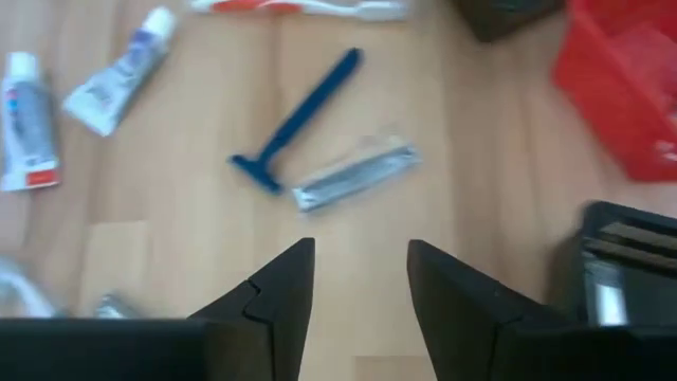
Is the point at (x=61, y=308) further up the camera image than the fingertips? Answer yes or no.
no
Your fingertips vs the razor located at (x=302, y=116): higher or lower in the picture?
lower
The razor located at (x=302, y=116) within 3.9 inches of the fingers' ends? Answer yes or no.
no
